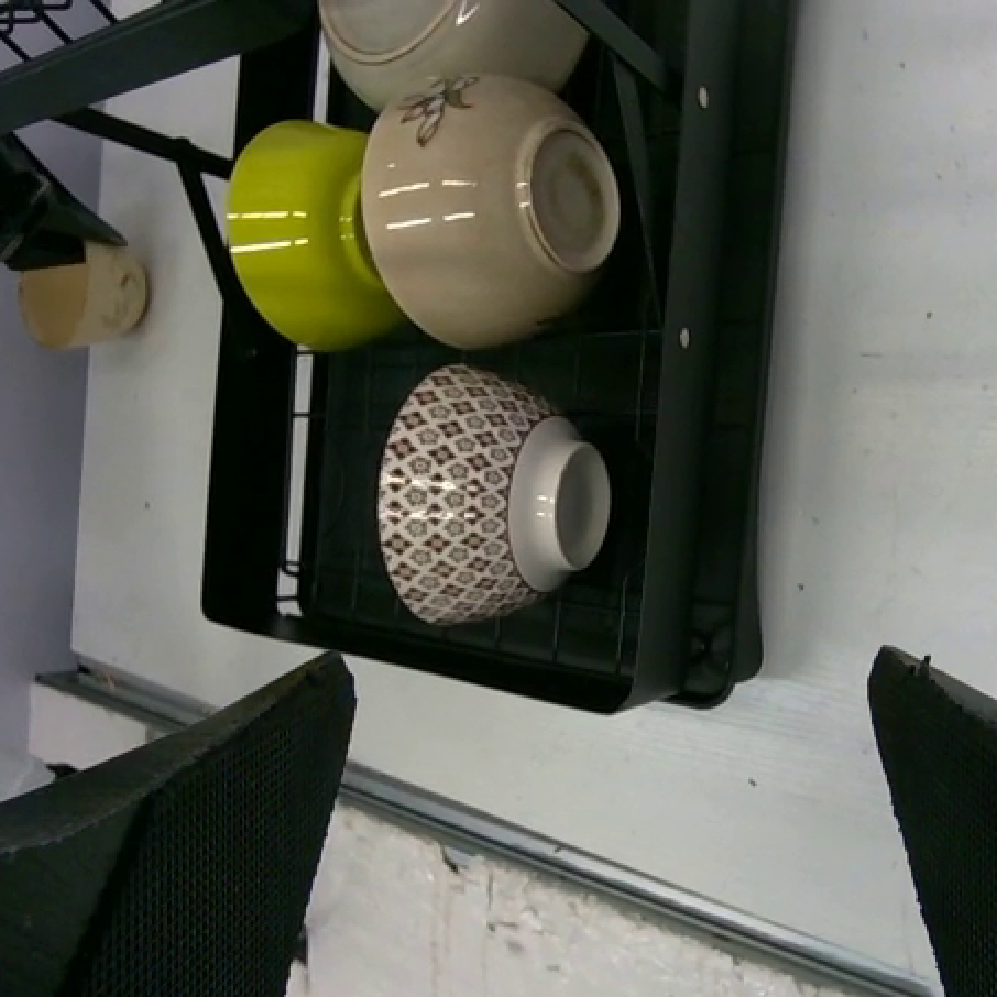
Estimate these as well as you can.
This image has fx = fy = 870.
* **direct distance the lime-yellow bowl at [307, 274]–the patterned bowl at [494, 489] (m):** 0.151
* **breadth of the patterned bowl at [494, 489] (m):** 0.096
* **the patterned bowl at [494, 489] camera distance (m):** 0.331
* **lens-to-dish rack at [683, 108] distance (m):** 0.319
